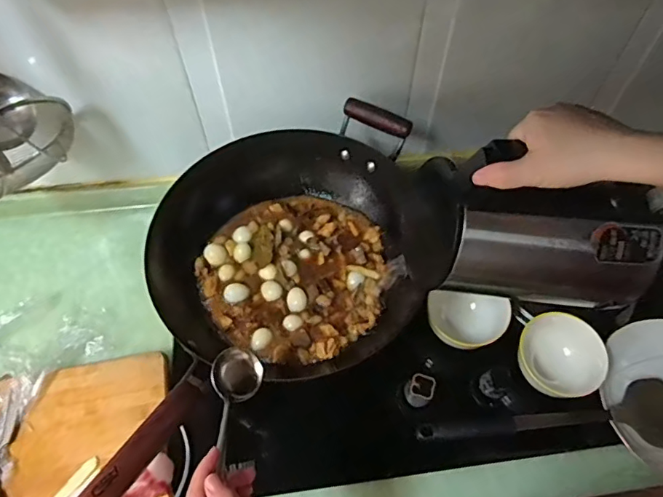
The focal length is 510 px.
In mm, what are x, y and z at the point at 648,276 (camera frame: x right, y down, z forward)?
(321, 28, 500)

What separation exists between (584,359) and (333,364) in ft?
1.13

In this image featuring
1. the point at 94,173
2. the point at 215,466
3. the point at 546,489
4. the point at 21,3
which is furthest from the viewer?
the point at 94,173

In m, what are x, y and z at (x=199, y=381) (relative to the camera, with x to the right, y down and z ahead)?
(-0.140, 0.142, 0.542)

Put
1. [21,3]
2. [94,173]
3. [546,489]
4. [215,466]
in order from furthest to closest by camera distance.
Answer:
[94,173] > [546,489] > [21,3] > [215,466]

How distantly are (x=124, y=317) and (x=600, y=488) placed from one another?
690mm

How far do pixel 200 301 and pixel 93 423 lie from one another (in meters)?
0.21

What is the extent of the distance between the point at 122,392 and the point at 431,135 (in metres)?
0.57

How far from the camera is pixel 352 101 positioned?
2.304 feet

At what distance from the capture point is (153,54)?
2.091 feet

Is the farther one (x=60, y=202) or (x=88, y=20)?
(x=60, y=202)

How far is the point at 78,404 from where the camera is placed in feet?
2.18

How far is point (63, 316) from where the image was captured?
746 mm

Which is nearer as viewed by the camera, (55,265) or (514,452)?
(514,452)

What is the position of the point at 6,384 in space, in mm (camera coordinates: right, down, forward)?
(-419, 176, 670)

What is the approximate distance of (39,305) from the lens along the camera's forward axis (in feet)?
2.50

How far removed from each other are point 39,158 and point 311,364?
16.50 inches

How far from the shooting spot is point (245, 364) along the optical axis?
509mm

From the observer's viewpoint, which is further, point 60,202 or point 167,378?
point 60,202

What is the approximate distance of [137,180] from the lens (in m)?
0.81

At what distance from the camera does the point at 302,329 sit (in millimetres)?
630

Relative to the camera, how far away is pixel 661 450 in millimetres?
634

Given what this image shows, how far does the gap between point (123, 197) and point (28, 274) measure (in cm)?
18.2
